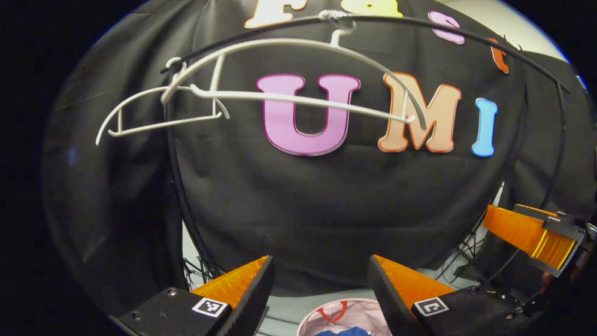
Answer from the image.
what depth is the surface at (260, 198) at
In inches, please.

25.6 in.

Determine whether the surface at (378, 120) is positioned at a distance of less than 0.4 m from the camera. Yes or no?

No.

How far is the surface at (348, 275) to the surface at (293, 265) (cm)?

28.1 cm.

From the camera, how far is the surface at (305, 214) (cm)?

65.9 cm.

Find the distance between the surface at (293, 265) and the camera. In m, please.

0.747 m.

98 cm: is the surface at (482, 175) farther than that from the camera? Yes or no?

No.

